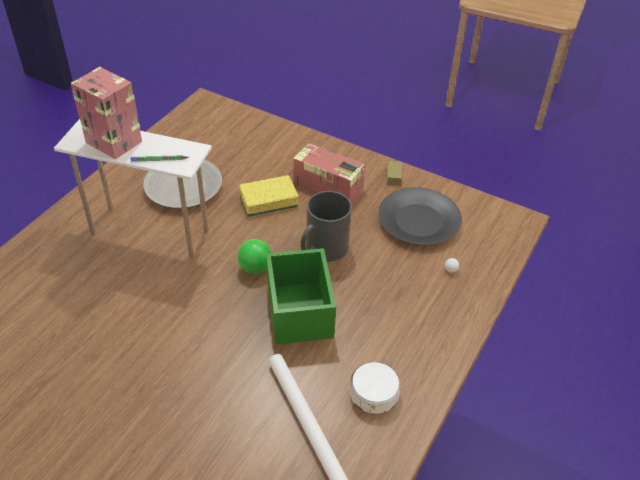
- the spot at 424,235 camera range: 1.5 m
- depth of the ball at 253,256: 1.4 m
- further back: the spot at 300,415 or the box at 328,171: the box at 328,171
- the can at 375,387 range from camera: 1.2 m
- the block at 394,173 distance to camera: 1.6 m
